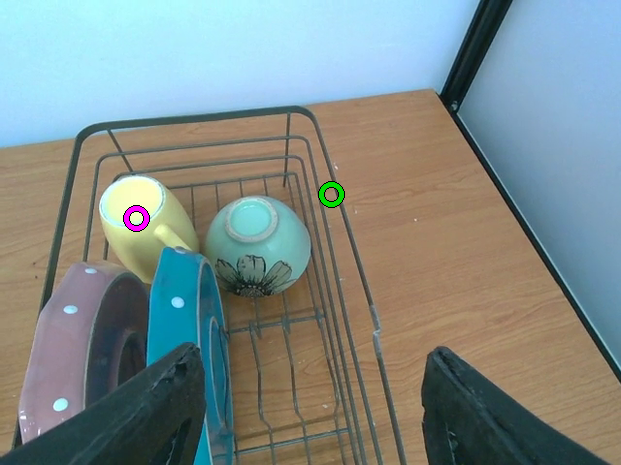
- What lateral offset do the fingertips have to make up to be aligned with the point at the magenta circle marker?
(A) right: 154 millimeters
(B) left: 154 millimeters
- B
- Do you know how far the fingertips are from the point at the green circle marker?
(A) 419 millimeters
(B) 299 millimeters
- A
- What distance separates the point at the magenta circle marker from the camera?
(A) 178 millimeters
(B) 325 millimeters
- B
